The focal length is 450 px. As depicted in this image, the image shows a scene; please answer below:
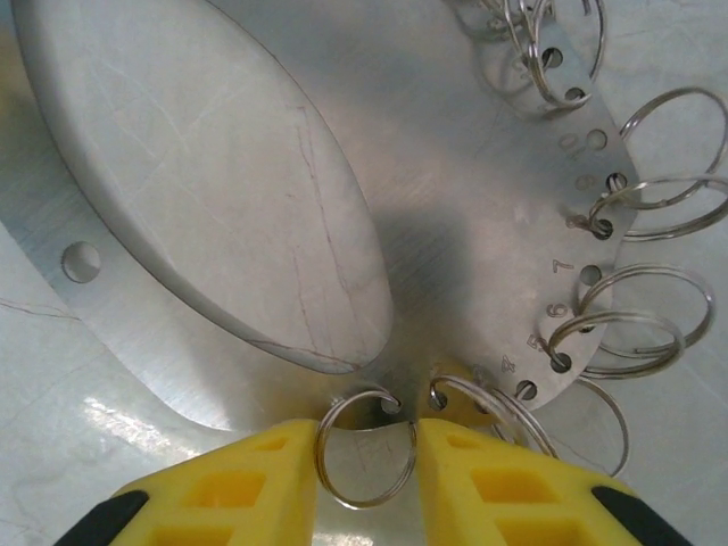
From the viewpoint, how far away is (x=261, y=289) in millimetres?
100

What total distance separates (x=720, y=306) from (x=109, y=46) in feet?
0.476

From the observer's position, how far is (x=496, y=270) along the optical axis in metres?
0.095

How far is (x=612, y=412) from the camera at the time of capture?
94 mm

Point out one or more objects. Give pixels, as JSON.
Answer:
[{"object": "keyring", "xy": [490, 402]}]

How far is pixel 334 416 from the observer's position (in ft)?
0.322

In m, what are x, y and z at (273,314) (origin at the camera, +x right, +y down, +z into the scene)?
(-0.019, 0.009, 0.100)

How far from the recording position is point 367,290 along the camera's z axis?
0.098 metres

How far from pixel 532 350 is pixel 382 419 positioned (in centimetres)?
3.5

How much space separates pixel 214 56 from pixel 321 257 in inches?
2.02

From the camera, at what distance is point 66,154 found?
0.103 m

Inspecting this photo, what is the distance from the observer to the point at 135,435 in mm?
103

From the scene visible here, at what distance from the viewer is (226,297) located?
0.329 feet

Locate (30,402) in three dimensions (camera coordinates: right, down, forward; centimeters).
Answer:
(-7.8, 3.0, 10.5)

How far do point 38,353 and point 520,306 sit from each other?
0.111m
